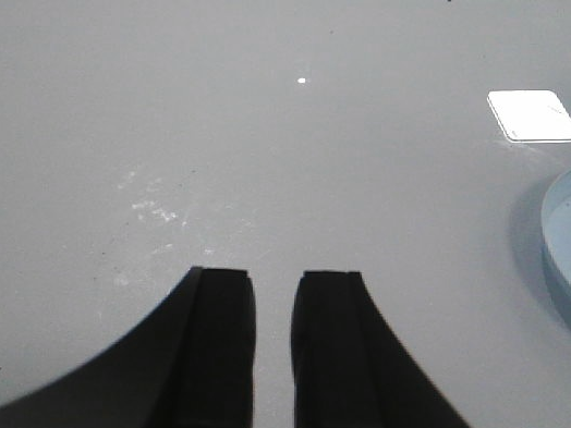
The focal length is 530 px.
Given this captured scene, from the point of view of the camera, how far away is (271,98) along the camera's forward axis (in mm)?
501

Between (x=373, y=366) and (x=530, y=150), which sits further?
(x=530, y=150)

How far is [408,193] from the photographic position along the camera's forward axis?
16.96 inches

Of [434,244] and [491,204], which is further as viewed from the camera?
[491,204]

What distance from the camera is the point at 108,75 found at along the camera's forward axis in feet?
1.687

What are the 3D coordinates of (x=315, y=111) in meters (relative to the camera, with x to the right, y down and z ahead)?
(0.028, -0.095, 0.492)

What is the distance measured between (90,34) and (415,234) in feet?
1.308

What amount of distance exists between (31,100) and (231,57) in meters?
0.195

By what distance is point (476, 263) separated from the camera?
39.0cm

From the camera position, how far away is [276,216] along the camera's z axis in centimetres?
41.0

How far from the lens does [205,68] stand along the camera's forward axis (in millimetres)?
528

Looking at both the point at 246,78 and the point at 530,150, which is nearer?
the point at 530,150

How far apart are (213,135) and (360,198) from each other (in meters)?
0.141

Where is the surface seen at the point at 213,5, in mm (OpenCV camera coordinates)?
(-84, -240, 606)

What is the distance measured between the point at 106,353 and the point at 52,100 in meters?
0.462

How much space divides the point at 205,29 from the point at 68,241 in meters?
0.296

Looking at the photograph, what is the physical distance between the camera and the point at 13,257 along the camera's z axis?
14.82 inches

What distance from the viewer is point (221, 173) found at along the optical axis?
43.7 cm

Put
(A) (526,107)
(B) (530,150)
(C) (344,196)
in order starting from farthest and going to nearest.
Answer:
(A) (526,107), (B) (530,150), (C) (344,196)

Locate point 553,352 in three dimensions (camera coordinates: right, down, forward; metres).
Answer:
(0.169, 0.087, 0.349)

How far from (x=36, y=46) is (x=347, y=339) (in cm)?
55.6

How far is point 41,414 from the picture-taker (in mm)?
66

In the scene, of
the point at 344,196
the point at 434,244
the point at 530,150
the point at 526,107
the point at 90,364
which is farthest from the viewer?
the point at 526,107
